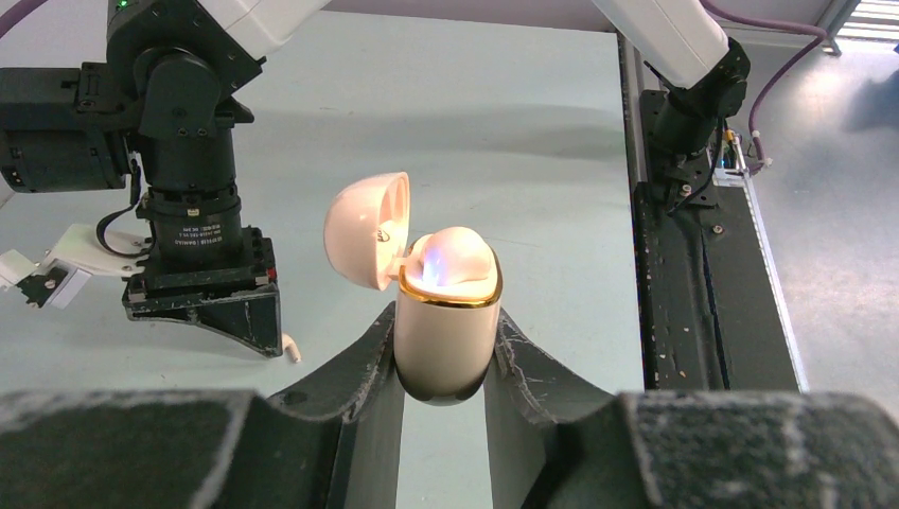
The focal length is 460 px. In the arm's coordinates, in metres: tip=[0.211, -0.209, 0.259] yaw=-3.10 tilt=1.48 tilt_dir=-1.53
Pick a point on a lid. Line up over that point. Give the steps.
Lid: pixel (366, 222)
Spot straight below the gripper: (461, 466)
Error right in the image: about -0.013 m
Error up in the image: about -0.013 m (as if seen from straight overhead; perspective puts the point's pixel above the landing spot)
Image right, in the arm's axes = (cos(yaw), sin(yaw)) = (cos(-3.10), sin(-3.10)) = (-0.999, -0.042)
Image up, in the arm's axes = (-sin(yaw), cos(yaw)) = (0.042, -0.999)
Move = error right * image right + error up * image up = -0.013 * (-0.999, -0.042) + (-0.013) * (0.042, -0.999) = (0.012, 0.014) m
Goal = tip + move = (0.211, -0.209) + (0.012, 0.014) = (0.223, -0.195) m
Length of the move = sqrt(0.012^2 + 0.014^2) = 0.018 m
Lined up to begin with (within 0.02 m)? 0.018 < 0.02, so yes
